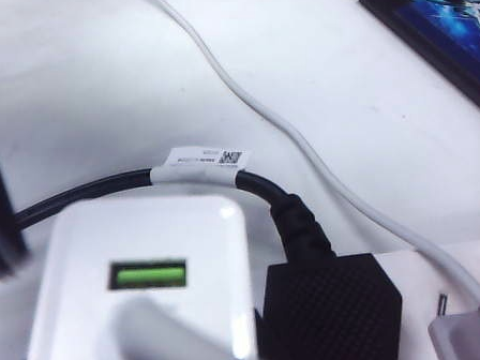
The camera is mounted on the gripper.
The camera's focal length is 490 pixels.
(1) If you set aside whichever of the green port and the black plug is farther from the camera, is the green port what remains?
Solution: Yes
(2) With a barrier placed midway between the black plug and the green port, which side of it in the image, right or left, would the arm reach to grab the green port?
Solution: Left
(3) If the green port is tapped gently on its left side as the camera sees it, so it shifts a bit, are the black plug and the green port further apart or closer together afterwards?
Solution: Closer together
(4) If this were one lens of a stereo pair, which would show the larger disparity between left and right images: the black plug or the green port?
Solution: The green port
